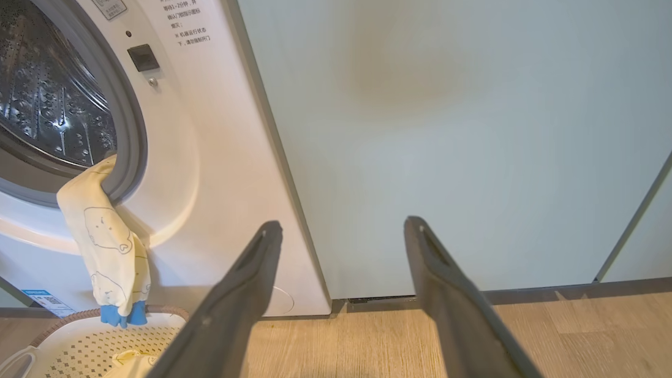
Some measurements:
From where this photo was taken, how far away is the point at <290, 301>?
50.9 cm.
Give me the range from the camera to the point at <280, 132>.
30.1 cm.
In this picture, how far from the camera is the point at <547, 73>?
25.1 cm.
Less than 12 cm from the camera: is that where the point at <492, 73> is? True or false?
False.
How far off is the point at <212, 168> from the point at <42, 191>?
27.6 cm.
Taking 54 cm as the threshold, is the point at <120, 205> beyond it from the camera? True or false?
False.
